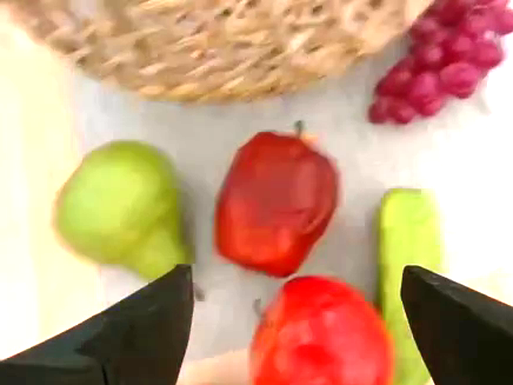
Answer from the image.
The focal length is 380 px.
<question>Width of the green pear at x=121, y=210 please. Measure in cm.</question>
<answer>7.1 cm</answer>
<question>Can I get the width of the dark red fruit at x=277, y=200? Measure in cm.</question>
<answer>6.3 cm</answer>
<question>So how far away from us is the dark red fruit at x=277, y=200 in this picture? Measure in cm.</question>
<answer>20.3 cm</answer>
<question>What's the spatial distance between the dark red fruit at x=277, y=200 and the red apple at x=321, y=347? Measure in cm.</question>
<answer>7.7 cm</answer>
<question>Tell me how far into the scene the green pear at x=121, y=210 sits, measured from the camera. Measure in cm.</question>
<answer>20.7 cm</answer>
